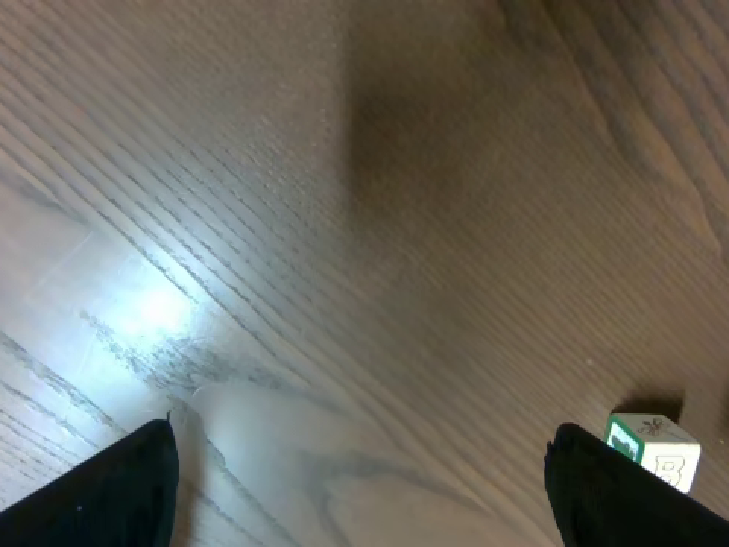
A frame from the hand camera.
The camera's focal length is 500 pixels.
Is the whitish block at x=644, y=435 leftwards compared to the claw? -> no
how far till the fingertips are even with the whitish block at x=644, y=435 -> The along-axis distance from the fingertips to the whitish block at x=644, y=435 works out to 11.4 centimeters.
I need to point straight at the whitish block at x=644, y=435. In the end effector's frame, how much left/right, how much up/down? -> To line the gripper up with the whitish block at x=644, y=435 in its own frame, it should move 14.1 centimeters right and 10.7 centimeters down.
